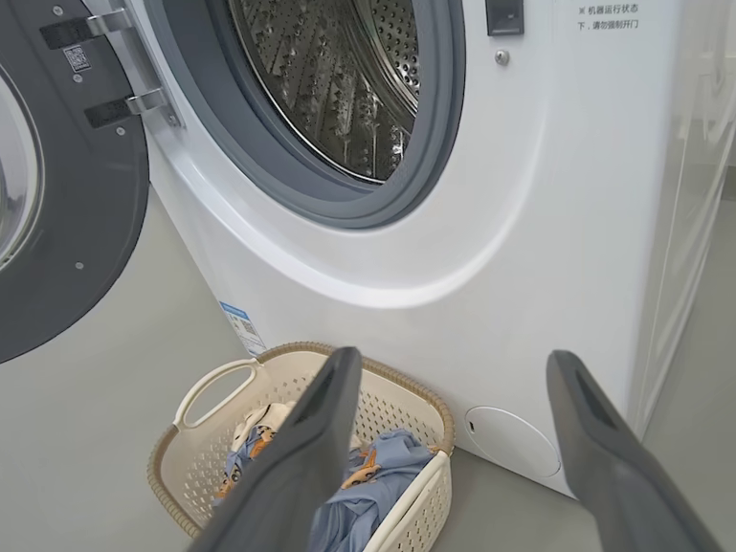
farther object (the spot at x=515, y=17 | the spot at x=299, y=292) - The spot at x=299, y=292.
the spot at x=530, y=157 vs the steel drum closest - The spot at x=530, y=157.
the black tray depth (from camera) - Not in frame.
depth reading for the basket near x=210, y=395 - 551 millimeters.
